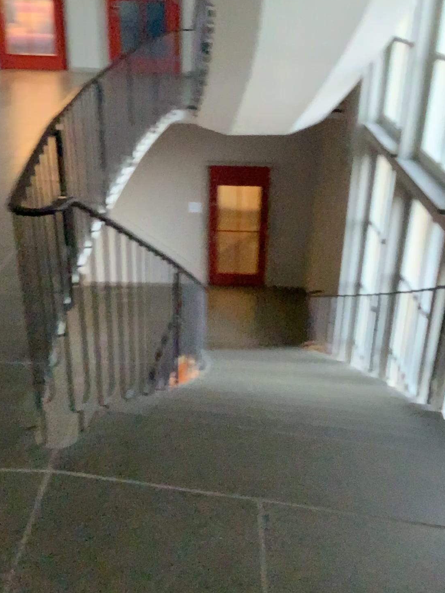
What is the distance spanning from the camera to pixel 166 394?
316cm

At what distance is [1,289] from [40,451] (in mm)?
1435

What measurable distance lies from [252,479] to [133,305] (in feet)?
3.60

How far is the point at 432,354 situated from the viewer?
4.59 meters

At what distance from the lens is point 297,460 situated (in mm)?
2355

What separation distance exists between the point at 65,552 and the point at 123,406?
0.85 m

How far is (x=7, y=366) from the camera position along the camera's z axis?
288 cm

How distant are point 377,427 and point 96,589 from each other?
1520 mm

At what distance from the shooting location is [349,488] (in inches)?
87.9

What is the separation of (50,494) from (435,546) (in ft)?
4.05

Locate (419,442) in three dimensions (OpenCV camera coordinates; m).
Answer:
(0.80, 0.59, 2.64)

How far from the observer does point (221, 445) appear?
8.00 ft

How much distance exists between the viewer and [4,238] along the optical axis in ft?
14.0

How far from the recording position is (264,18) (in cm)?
483

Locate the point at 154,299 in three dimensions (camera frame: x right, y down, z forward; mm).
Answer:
(-342, 13, 3287)

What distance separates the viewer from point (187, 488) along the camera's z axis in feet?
7.29

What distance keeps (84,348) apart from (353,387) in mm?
2115

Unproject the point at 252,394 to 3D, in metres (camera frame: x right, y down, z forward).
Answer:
(0.16, 0.54, 3.63)
